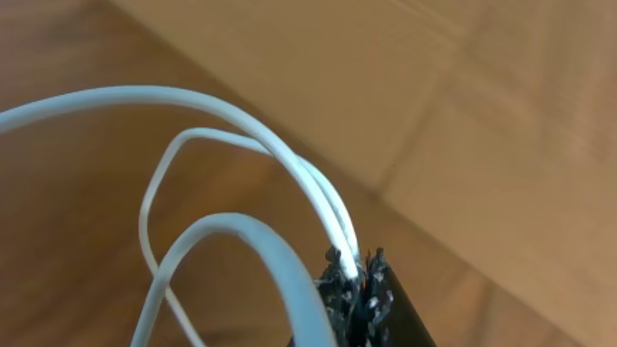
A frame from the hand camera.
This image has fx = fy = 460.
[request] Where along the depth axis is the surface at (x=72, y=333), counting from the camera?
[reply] approx. 11.5in
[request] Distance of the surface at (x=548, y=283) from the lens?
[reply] approx. 13.1in
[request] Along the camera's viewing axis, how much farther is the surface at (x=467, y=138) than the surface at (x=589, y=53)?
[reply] approx. 3.4in
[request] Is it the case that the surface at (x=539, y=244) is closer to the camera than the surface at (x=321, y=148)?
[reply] yes
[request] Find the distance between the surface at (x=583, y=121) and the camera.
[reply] approx. 9.9in
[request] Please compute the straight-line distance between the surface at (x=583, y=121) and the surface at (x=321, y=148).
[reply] approx. 8.4in
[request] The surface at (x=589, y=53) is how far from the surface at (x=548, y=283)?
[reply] approx. 7.3in
